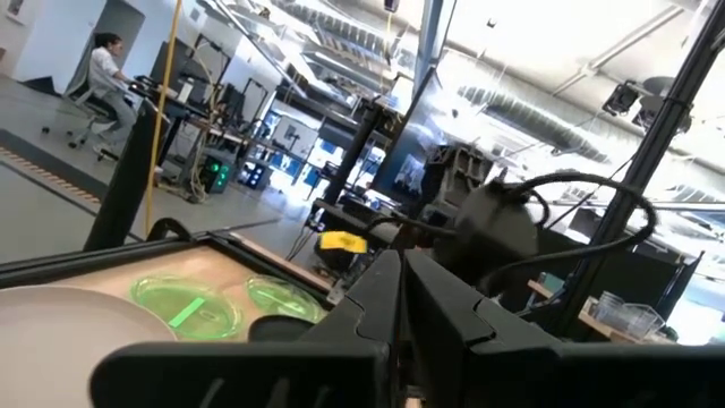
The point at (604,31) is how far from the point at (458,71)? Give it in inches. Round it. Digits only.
54

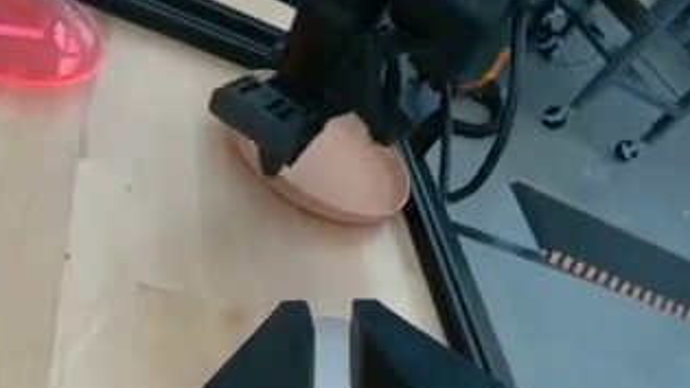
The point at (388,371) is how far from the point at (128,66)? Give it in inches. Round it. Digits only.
22

